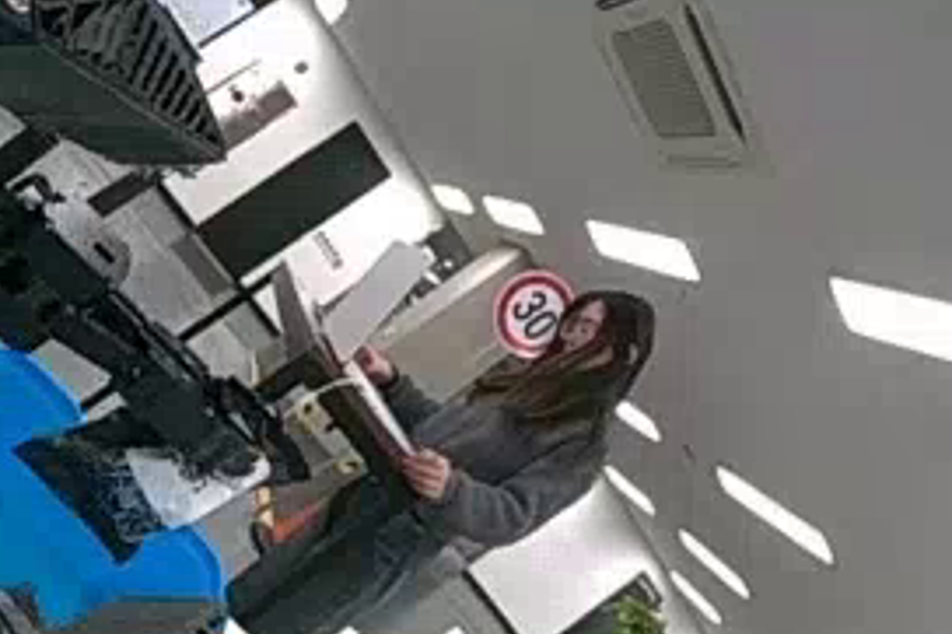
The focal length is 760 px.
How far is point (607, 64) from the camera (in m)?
3.759
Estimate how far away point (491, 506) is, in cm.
149.1
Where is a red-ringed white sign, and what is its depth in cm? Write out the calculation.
Location: (537, 295)
Edges: (510, 348), (549, 270)
Apparent size = sqrt((549 - 510)**2 + (348 - 270)**2) = 87 px
Actual size ~ 47.2 cm
Distance = focal length * actual size / apparent size = 760 * 47.2 / 87 = 412.3 cm
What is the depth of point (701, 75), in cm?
314.2
